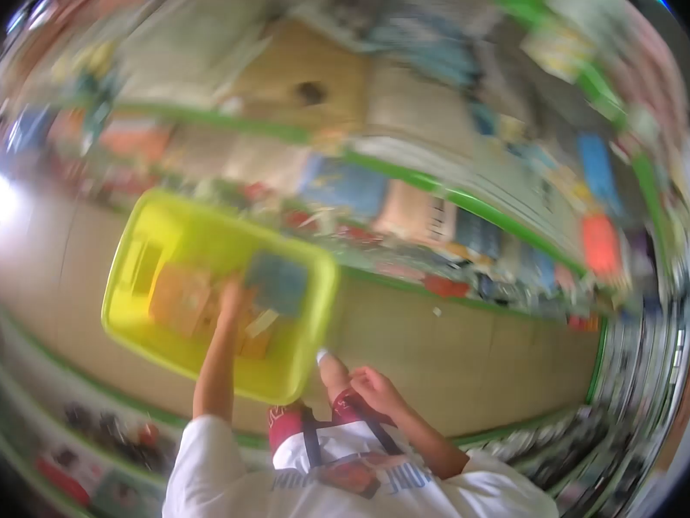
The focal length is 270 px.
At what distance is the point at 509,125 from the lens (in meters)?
0.410

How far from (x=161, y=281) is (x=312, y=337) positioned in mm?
532

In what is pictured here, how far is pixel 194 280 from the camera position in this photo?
740mm

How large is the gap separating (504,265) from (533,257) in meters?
0.175

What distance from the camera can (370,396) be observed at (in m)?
0.474

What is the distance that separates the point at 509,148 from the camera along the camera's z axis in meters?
0.473

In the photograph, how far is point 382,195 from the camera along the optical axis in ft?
1.953

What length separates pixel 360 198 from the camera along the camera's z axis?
58.2 cm

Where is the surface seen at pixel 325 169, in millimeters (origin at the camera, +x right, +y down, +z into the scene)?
(-43, -192, 547)

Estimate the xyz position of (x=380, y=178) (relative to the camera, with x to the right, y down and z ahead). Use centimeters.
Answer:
(8.0, -18.1, 57.2)

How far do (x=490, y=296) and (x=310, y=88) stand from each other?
120.4 centimetres

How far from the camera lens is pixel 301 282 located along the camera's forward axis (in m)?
0.755

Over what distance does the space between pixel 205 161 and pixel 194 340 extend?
1.726 ft

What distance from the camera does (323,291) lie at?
25.00 inches

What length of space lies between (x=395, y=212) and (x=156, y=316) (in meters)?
0.756

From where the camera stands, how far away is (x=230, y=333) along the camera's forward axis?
1.521ft

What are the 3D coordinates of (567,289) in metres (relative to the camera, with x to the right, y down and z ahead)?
(1.103, 0.158, 0.954)
